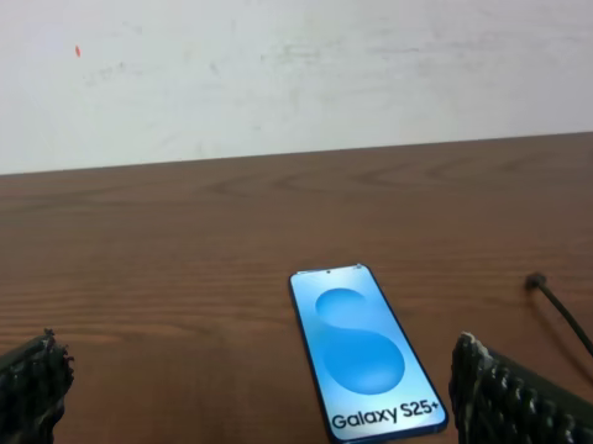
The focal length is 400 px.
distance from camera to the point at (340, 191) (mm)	517
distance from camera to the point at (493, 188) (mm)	520
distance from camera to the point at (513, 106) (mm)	636
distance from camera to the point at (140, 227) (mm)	452
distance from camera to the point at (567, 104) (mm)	646
